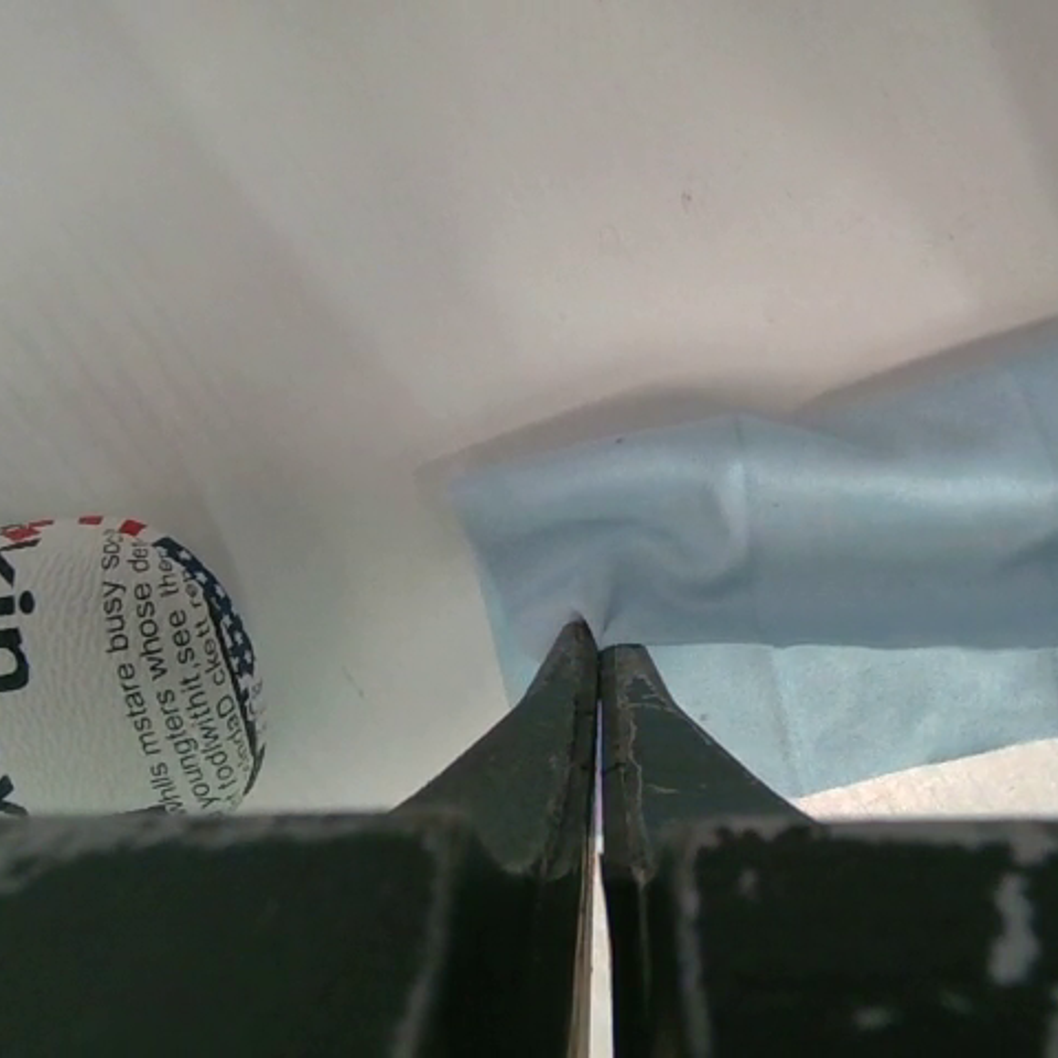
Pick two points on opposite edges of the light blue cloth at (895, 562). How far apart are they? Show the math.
Physical size ≈ 6.8 cm
Edges: (860, 400), (939, 759)
Size in the image = √((939 - 860)² + (759 - 400)²) = 368 px
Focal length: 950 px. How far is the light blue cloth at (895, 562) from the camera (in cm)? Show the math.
Depth = focal length × physical size / size in the image = 950 × 6.8 / 368 = 17.6 cm
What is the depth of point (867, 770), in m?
0.176
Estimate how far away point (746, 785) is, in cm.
8.4
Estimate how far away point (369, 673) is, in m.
0.176
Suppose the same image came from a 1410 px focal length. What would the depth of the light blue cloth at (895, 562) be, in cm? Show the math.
Depth = focal length × physical size / size in the image = 1410 × 6.8 / 368 = 26.1 cm
